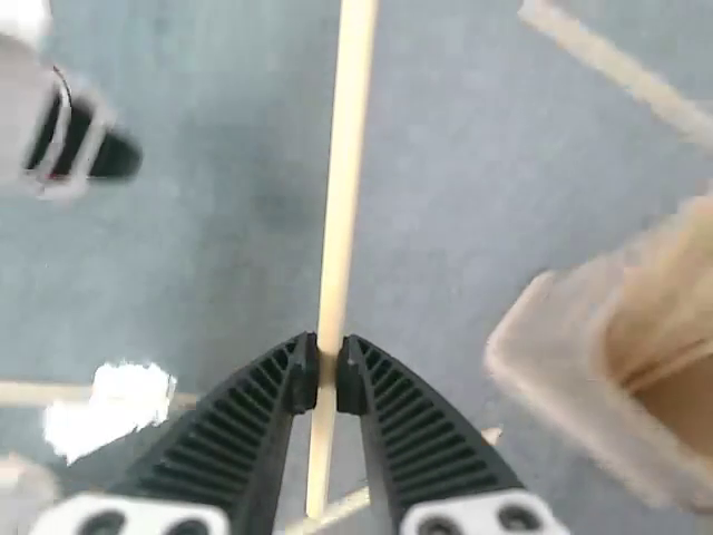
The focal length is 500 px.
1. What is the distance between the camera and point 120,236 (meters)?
Approximately 0.33 m.
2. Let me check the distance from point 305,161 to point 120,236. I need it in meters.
It's about 0.13 m.
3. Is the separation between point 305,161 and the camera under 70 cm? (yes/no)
Yes
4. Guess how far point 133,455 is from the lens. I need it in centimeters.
Close to 31 cm.
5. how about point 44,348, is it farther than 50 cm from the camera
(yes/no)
No
